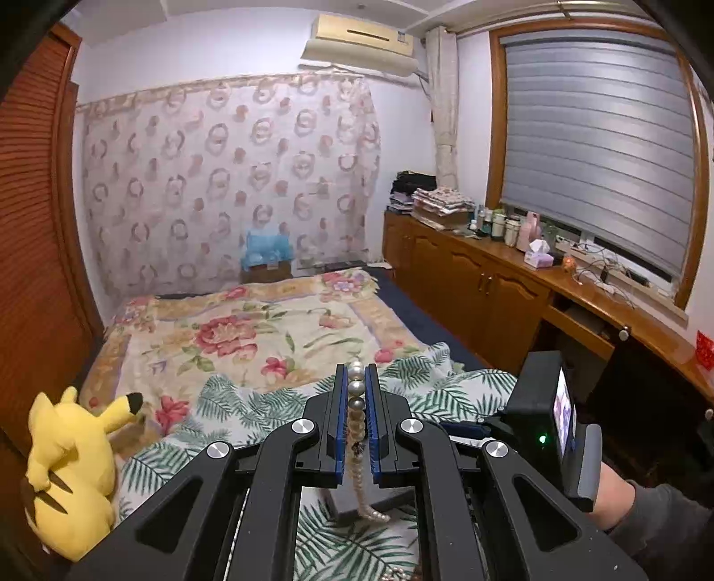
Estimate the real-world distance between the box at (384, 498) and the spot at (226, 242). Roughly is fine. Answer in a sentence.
A straight line from the box at (384, 498) to the spot at (226, 242) would be 197 centimetres long.
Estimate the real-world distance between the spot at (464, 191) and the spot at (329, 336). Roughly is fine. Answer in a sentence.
A straight line from the spot at (464, 191) to the spot at (329, 336) would be 161 centimetres long.
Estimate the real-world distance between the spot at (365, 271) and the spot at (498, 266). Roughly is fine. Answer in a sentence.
A straight line from the spot at (365, 271) to the spot at (498, 266) would be 74 centimetres long.
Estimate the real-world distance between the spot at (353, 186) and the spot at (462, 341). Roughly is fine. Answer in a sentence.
A straight line from the spot at (353, 186) to the spot at (462, 341) would be 139 centimetres long.
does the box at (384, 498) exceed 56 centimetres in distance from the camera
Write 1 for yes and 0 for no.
0
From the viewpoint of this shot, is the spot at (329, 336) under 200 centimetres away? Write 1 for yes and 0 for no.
1
